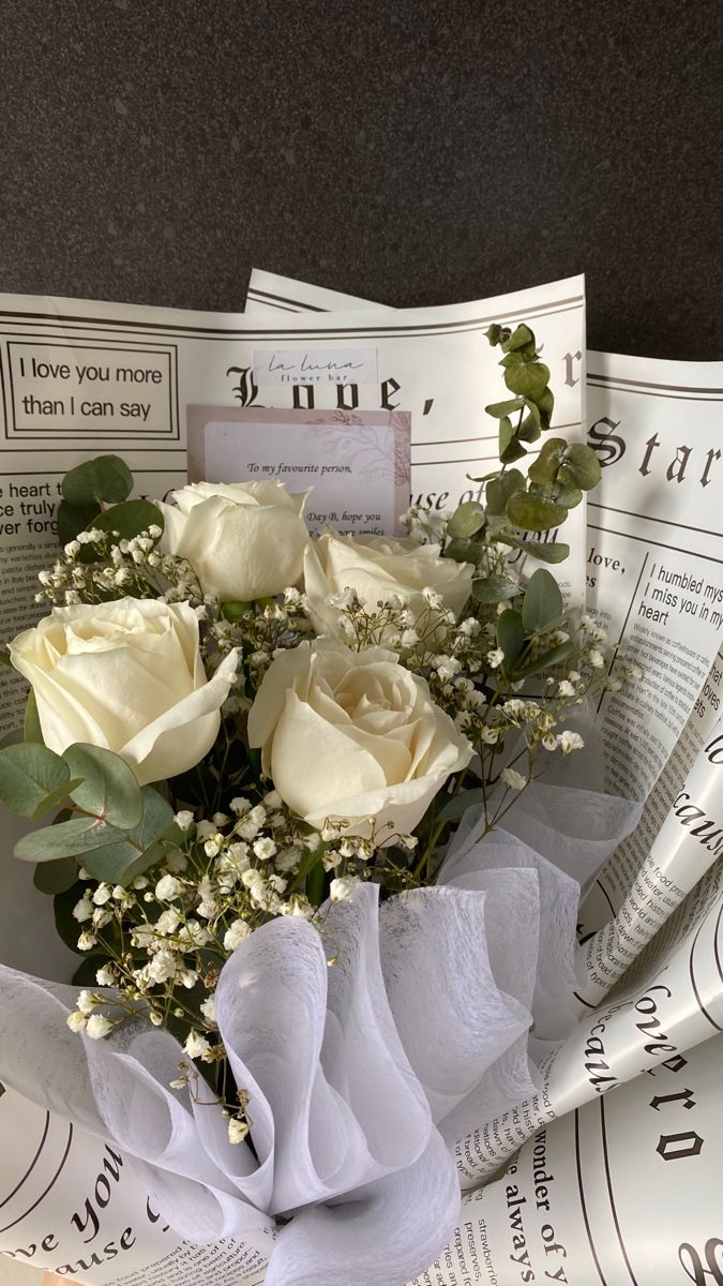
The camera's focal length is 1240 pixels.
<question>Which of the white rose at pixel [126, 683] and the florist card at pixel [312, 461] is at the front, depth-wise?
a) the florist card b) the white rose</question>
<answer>b</answer>
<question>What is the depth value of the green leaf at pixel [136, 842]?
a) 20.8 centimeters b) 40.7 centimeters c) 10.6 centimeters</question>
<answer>b</answer>
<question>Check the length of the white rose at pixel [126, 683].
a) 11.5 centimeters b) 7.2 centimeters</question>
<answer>b</answer>
